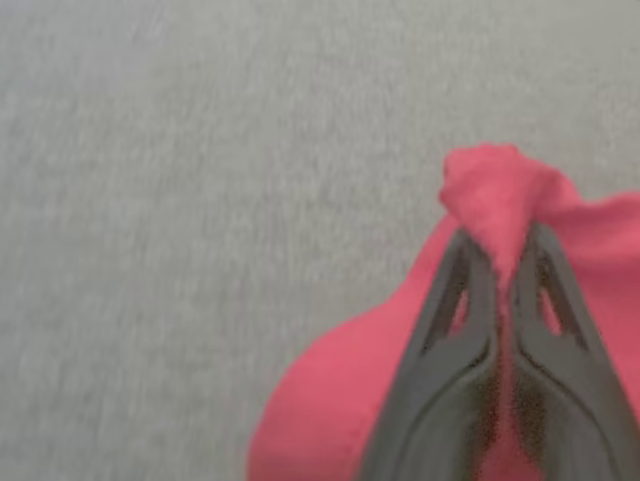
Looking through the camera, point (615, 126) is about 23 cm away.
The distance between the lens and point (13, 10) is 25 cm.
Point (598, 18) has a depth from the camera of 28 cm.
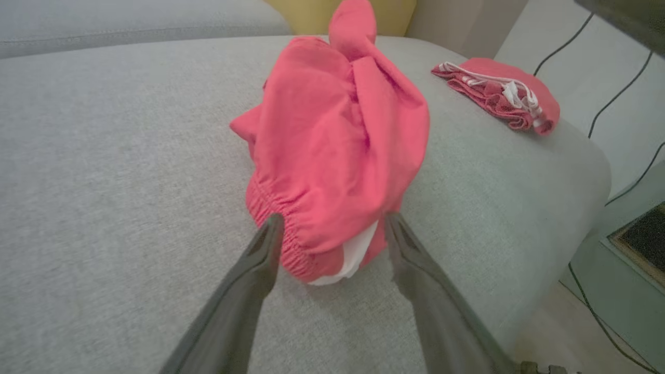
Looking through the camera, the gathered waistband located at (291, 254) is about 12 cm away.
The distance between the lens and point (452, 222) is 21 cm.
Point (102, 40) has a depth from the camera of 39 cm.
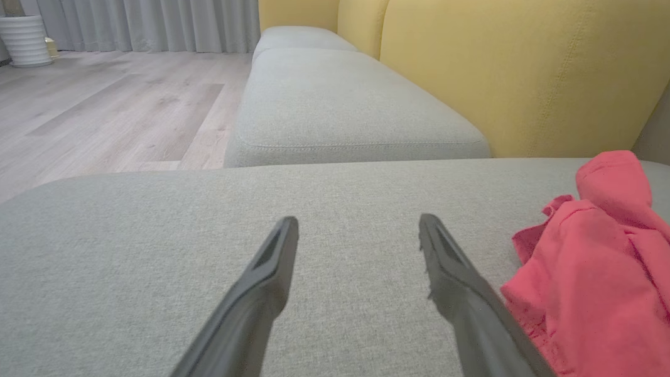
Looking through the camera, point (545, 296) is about 17 cm away.
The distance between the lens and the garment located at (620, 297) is 15 cm.
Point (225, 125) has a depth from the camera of 159 cm.
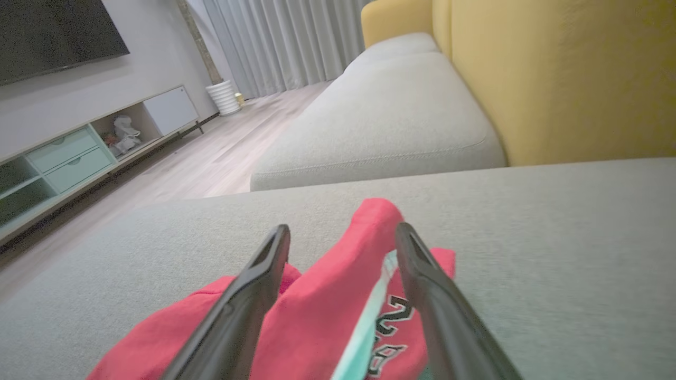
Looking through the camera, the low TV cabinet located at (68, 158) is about 167 cm away.
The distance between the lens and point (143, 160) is 251 cm.
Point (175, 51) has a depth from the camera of 288 cm.
